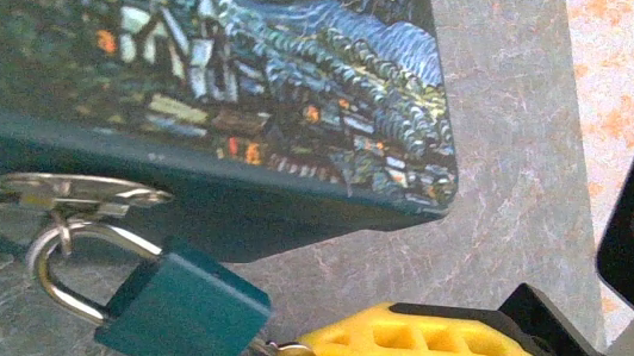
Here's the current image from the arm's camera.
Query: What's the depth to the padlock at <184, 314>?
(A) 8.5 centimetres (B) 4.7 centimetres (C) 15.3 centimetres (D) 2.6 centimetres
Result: (A)
